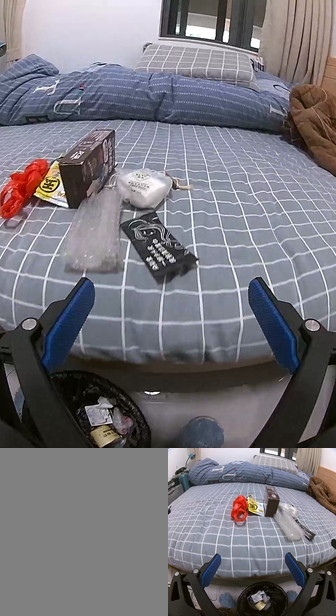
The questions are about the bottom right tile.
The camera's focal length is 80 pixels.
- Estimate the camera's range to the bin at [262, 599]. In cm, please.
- Close to 44.6 cm.
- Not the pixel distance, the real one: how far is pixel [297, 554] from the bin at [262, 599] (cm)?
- Roughly 50.8 cm.
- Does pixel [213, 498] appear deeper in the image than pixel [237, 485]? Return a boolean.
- False
